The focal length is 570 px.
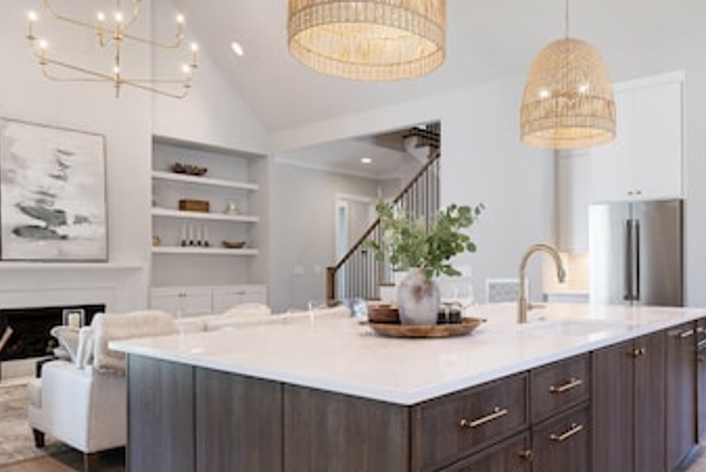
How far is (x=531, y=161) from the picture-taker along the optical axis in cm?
582

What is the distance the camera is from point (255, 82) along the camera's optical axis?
864 centimetres

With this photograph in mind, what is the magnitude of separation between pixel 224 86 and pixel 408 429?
822 centimetres

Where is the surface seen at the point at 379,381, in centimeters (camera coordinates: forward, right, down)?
(140, 7, 36)

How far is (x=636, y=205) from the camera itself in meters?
5.02

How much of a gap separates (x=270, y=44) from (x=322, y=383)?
22.7 ft

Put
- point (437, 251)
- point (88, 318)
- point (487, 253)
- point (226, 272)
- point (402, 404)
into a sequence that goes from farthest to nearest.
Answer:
point (226, 272)
point (88, 318)
point (487, 253)
point (437, 251)
point (402, 404)

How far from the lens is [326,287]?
9788 millimetres

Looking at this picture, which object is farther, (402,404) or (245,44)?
(245,44)

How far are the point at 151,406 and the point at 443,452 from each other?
1234mm

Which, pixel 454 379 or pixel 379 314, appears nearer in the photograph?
pixel 454 379

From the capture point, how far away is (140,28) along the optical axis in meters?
7.82

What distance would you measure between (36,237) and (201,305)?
2307 millimetres

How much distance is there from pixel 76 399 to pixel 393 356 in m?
2.63

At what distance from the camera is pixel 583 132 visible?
132 inches

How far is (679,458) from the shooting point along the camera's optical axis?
2794 mm

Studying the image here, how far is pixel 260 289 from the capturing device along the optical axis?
926cm

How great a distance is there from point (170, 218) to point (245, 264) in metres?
1.36

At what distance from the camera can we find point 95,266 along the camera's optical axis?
287 inches

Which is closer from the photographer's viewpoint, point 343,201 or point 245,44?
point 245,44

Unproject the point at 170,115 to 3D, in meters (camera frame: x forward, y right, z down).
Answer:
(8.27, -2.32, -1.57)

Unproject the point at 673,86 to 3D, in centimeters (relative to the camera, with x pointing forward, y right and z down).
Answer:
(484, 295, -138)

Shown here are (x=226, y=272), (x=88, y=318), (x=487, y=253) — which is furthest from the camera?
(x=226, y=272)
